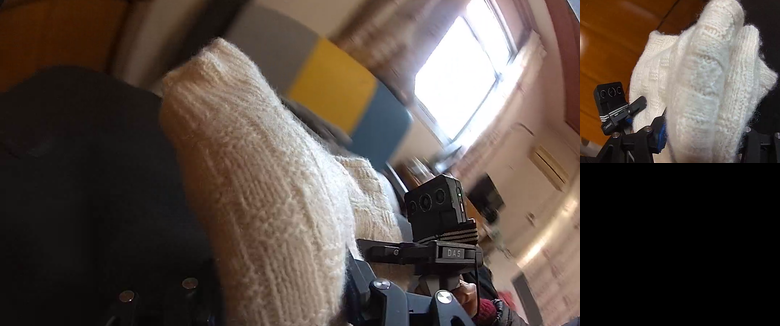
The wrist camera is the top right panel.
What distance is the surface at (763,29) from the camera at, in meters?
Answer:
Approximately 0.163 m.
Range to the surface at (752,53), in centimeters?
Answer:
Its depth is about 7.2 cm.
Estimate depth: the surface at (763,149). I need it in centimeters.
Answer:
Estimated at 5.5 cm.
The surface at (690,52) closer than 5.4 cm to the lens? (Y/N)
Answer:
N
